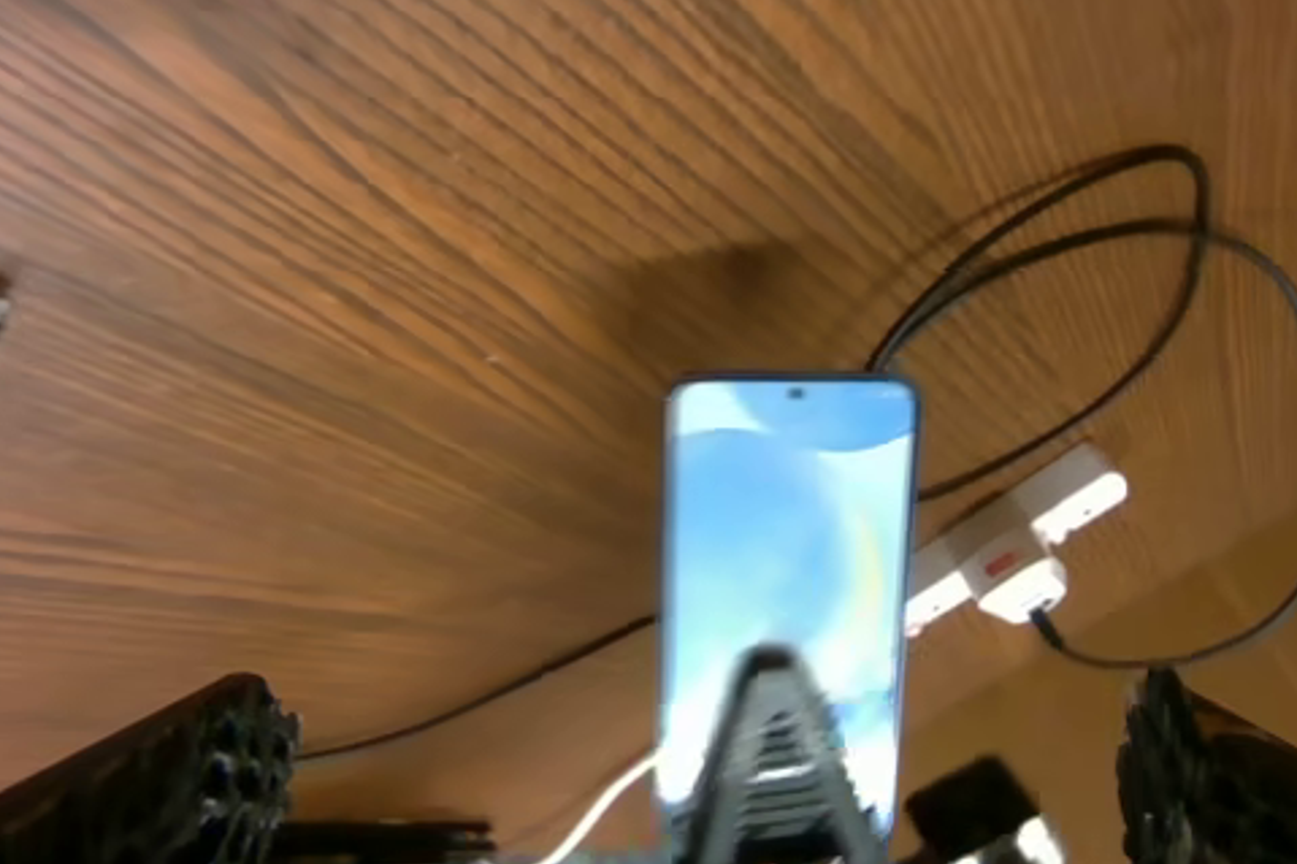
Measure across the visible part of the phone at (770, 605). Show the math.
Actual size ≈ 7.4 cm
Endpoints: (664, 602), (902, 610)
Size in pixels = √((902 − 664)² + (610 − 602)²) = 238 px
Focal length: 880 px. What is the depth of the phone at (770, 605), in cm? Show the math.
Distance = focal length × actual size / size in pixels = 880 × 7.4 / 238 = 27.4 cm
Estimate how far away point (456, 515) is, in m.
0.340
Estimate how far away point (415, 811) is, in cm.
55.5
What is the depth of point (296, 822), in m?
0.498
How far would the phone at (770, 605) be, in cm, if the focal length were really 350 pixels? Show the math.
Distance = focal length × actual size / size in pixels = 350 × 7.4 / 238 = 10.9 cm
